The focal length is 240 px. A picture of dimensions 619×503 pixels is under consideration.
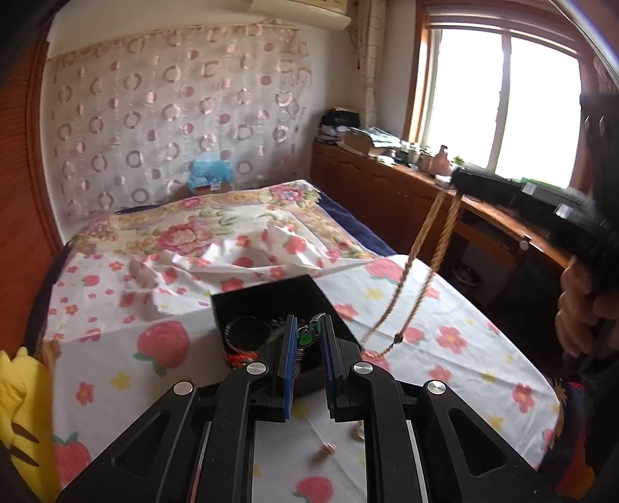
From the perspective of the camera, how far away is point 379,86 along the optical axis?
164.4 cm

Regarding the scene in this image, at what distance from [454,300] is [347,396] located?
39.3cm

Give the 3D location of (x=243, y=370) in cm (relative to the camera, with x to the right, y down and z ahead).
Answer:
(-2.3, 3.8, 7.7)

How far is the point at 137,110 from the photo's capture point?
44.32 inches

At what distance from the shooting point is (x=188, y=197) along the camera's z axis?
1.749m

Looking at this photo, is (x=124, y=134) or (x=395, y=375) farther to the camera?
(x=124, y=134)

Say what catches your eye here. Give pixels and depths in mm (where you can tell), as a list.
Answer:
- long tan beaded necklace (440, 249)
- black jewelry box (271, 298): 292 mm
- yellow plush toy (23, 410)
- wooden cabinet (387, 193): 1507 mm
- sheet (155, 278): 653 mm
- dark bangle (248, 333)

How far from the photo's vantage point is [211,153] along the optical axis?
169.2cm

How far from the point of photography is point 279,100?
5.414ft

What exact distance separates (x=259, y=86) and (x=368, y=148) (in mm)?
1025

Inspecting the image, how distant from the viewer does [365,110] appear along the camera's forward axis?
1.731 m

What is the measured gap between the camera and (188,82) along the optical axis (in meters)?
1.225

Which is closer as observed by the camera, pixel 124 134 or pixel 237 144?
pixel 124 134

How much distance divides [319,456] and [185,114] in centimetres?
203.0

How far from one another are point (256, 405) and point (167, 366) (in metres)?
0.231

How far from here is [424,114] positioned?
152.6 cm

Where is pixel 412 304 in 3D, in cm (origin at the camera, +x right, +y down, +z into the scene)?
(16.8, 6.6, 35.6)

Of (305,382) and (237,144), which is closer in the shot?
(305,382)
